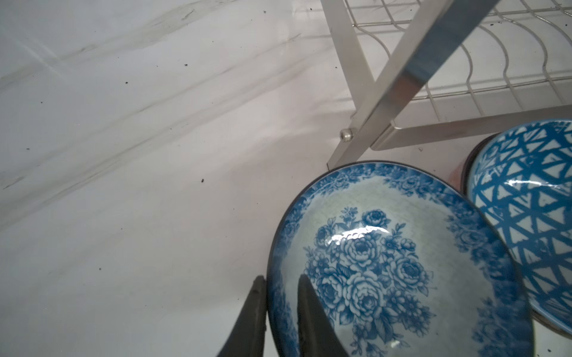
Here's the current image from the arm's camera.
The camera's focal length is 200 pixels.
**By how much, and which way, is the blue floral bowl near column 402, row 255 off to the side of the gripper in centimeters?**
It comes to 7.7 centimetres to the right.

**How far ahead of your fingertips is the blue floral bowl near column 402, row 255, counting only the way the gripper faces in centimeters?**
Approximately 3.0 centimetres.

